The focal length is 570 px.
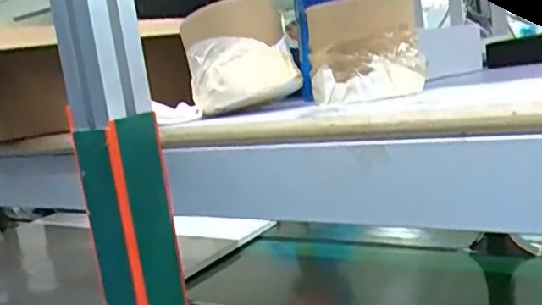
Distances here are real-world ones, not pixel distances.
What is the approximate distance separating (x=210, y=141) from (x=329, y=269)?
5.018ft

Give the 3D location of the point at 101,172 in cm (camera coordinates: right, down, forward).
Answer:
(-11.6, 1.4, 39.3)

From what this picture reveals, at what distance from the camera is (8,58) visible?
1.561 ft

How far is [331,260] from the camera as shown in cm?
183.1

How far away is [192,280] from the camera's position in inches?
52.02

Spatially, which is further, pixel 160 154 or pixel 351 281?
pixel 351 281

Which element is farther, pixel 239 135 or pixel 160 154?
pixel 160 154

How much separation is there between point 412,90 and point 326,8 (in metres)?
0.088

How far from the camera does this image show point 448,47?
2.288 feet

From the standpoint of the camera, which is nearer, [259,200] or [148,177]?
[259,200]

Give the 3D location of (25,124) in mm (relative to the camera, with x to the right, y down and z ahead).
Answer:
(-242, -28, 566)

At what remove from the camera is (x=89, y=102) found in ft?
1.275

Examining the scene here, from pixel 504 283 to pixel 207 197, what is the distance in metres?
1.011

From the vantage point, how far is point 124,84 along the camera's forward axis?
39.2 cm

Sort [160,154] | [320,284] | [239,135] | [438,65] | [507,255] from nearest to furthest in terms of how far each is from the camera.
[239,135], [160,154], [438,65], [507,255], [320,284]

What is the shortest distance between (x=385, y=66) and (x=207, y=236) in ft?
3.149

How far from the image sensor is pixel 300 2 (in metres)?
0.511

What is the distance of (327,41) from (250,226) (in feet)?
3.460

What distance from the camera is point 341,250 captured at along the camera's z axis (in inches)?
71.35

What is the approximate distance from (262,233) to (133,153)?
1194 millimetres

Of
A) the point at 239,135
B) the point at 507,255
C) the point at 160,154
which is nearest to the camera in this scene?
the point at 239,135

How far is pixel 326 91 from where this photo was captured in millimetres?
435

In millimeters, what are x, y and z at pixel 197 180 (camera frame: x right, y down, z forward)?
(-52, 19, 404)
